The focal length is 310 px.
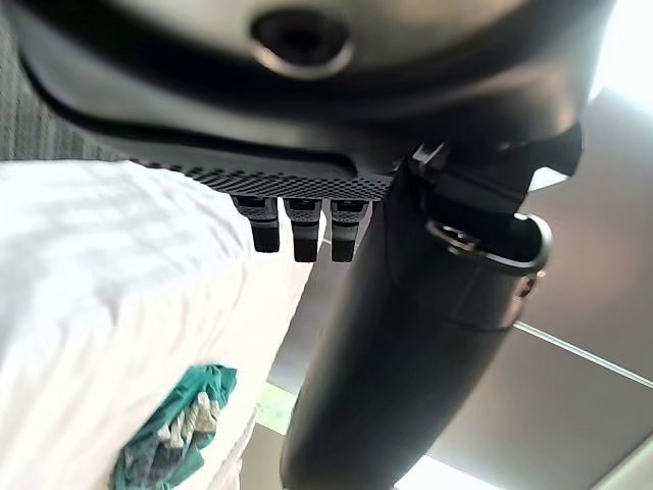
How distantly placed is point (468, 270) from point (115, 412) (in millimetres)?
383

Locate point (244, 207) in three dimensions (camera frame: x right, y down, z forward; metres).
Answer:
(-0.045, -0.023, 0.143)

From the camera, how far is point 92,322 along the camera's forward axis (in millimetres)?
292

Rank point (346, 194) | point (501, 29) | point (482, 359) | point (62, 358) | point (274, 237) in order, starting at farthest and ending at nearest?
point (62, 358) → point (274, 237) → point (346, 194) → point (482, 359) → point (501, 29)

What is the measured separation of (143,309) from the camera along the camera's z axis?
1.101ft

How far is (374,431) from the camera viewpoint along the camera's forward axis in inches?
2.78

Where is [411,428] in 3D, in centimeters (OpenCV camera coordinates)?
(1.6, 3.8, 6.9)

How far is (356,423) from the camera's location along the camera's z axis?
0.071m

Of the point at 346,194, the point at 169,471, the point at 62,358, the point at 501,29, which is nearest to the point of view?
the point at 501,29

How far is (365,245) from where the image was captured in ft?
0.230

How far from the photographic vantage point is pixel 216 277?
442 millimetres

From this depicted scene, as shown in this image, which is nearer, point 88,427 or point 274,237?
point 274,237

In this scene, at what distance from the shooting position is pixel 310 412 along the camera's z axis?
0.077 meters

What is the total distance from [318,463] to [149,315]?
1.082 feet

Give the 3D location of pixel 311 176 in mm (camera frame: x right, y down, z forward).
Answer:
(-7, -18, 70)

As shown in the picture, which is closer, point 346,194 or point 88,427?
point 346,194

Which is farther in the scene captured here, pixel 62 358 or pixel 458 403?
pixel 62 358

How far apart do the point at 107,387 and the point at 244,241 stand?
295 millimetres

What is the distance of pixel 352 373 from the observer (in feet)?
0.222

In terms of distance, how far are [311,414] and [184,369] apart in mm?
420

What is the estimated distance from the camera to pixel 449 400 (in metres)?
0.065

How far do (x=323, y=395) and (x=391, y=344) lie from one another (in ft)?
0.077

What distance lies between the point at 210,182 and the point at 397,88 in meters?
0.053
